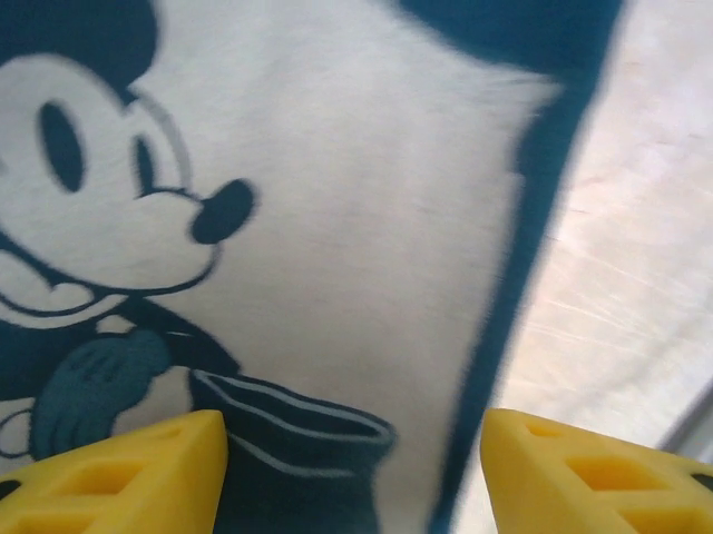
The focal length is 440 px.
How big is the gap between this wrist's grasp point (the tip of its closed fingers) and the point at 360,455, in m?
0.037

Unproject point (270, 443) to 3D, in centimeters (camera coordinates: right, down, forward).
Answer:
(-2.1, 4.6, 11.4)

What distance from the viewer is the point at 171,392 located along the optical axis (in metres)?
0.104

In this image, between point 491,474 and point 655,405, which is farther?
point 655,405

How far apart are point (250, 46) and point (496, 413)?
102 mm

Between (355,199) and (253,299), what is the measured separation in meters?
0.039

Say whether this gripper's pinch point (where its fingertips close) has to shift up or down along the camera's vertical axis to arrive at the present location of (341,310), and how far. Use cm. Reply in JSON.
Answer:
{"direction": "up", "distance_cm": 2.3}

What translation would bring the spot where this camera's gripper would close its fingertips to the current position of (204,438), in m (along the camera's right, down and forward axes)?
(-0.028, -0.003, -0.011)

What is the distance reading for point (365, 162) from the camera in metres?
0.121

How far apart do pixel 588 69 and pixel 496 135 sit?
47 millimetres

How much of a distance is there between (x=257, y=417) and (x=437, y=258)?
0.068 m

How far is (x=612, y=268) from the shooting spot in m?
0.161

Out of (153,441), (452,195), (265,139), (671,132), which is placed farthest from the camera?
(671,132)

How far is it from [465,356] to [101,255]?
0.105 metres

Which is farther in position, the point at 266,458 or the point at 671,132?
the point at 671,132

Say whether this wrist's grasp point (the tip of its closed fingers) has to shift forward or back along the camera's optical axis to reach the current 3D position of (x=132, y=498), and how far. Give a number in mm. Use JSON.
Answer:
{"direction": "back", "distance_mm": 33}

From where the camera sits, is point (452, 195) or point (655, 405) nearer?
point (452, 195)

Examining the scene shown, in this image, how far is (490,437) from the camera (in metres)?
0.089

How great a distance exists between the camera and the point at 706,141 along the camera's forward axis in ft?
0.583

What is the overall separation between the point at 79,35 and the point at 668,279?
210 mm

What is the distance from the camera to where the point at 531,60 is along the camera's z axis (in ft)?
0.461

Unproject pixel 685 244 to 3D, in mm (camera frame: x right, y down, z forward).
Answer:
(137, -10, 176)

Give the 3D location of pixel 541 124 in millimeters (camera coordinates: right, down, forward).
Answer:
(63, -48, 144)

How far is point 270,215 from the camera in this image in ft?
0.366

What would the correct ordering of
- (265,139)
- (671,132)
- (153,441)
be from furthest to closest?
(671,132) > (265,139) > (153,441)

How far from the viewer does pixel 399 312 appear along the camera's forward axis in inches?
5.03

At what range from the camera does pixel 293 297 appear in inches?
4.54
